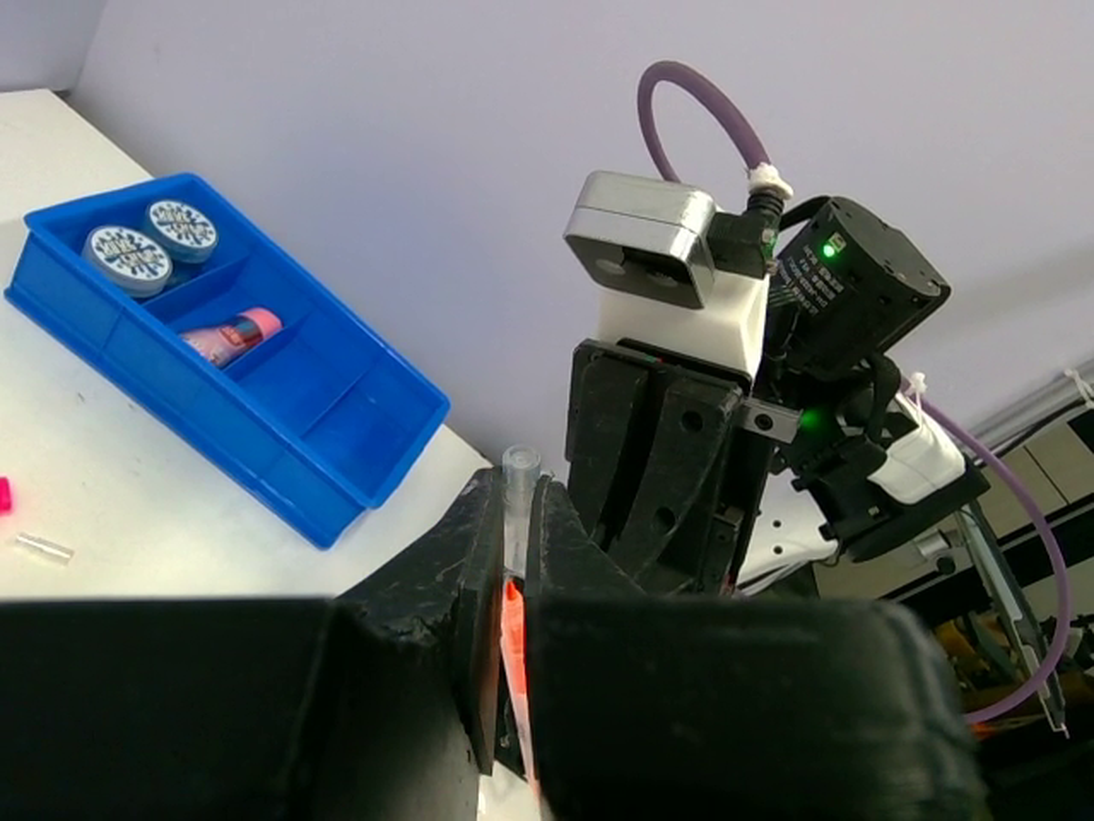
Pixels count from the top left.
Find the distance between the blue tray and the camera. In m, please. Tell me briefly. The estimated depth of the blue tray from the camera is 0.672 meters.
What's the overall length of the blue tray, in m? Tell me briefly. The estimate for the length of the blue tray is 0.344 meters.
